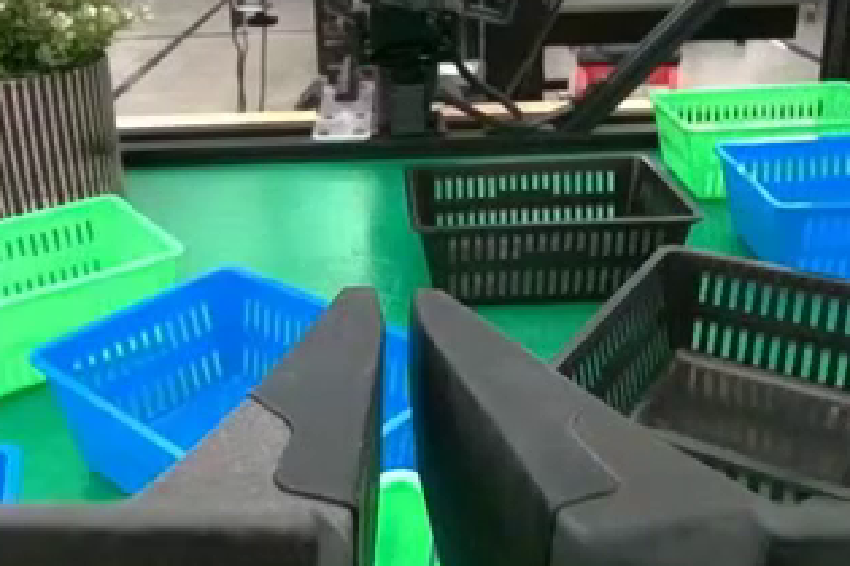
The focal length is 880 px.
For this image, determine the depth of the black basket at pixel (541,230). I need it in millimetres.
Estimated at 459 millimetres.
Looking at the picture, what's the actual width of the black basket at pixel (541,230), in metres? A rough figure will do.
I'd put it at 0.14 metres.
